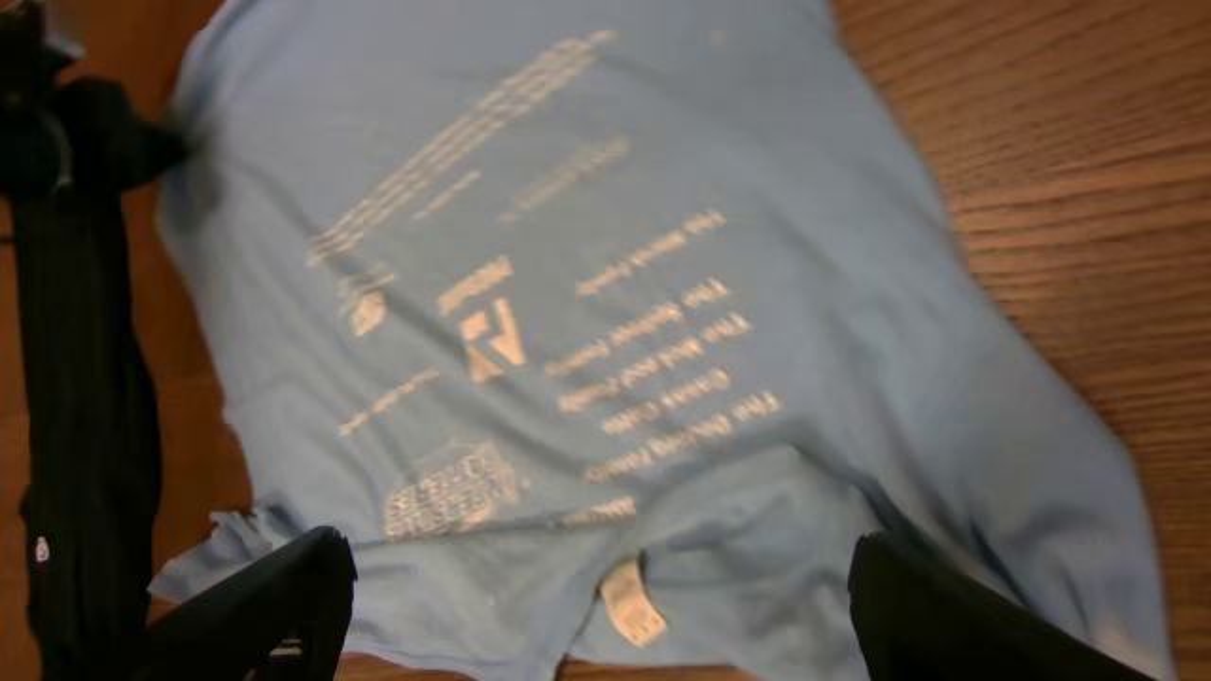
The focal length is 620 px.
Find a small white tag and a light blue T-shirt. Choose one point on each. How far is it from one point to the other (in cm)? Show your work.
Small white tag: at (636, 621), depth: about 30.9 cm
Light blue T-shirt: at (608, 331), depth: about 32.7 cm
Offset in the image plane: about 14.7 cm
Depth offset = 32.7 - 30.9 = 1.8 cm
Straight-line distance = sqrt(offset in the image plane^2 + depth offset^2) = sqrt(14.7^2 + 1.8^2) = 14.8 cm
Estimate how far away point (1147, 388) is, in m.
0.22
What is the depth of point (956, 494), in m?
0.25
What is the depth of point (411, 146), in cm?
39.6
